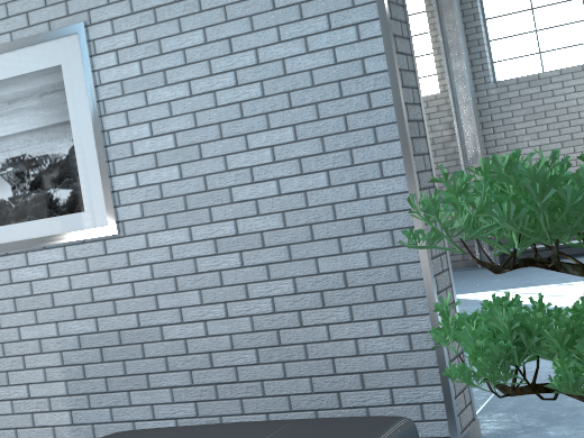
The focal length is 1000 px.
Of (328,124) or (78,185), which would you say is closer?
(328,124)

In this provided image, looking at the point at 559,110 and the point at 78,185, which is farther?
the point at 559,110

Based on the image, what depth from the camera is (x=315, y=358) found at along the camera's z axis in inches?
170

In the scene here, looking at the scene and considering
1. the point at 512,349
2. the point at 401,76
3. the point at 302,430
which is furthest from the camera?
the point at 401,76

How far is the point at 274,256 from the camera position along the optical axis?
14.2 feet

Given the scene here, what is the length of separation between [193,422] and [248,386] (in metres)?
0.34

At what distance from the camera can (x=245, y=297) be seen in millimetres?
4420

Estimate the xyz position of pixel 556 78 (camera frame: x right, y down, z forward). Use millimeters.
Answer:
(2886, -1541, 10878)

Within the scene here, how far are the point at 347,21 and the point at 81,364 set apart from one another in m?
2.09

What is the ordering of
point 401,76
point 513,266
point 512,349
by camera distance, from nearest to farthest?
point 513,266, point 512,349, point 401,76

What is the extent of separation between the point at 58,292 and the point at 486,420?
2.10 m

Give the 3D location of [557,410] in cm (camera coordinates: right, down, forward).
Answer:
(119, 86, 455)

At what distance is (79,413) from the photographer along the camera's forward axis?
15.9 feet

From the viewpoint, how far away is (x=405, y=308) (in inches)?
162

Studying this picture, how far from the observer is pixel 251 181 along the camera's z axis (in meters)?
4.36

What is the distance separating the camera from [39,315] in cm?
489

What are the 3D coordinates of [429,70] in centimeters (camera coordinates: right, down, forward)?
(161, -175, 1164)

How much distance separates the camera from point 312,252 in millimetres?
4267

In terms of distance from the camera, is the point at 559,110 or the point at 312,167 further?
the point at 559,110

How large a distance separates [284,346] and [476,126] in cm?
713

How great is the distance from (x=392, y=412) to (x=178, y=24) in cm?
193

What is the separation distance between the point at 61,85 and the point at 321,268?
5.11 ft

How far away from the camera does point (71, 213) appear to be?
474 cm
